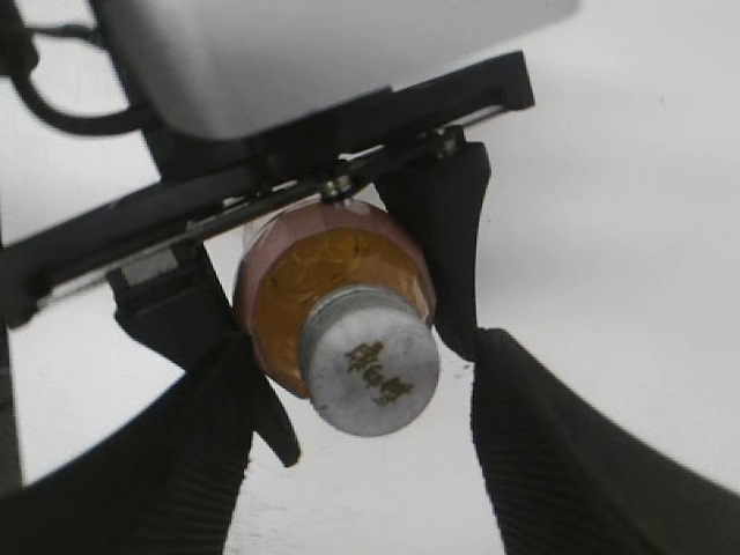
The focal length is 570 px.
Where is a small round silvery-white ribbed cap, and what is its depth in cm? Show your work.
Location: (368, 357)
Opposite edges: (344, 288), (393, 430)
Size in the image = √((393 - 344)² + (430 - 288)²) = 150 px
Physical size ≈ 3.2 cm
Distance = focal length · physical size / size in the image = 570 · 3.2 / 150 = 12.2 cm
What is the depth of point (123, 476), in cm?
7.0
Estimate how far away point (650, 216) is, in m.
0.362
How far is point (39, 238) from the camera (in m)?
0.137
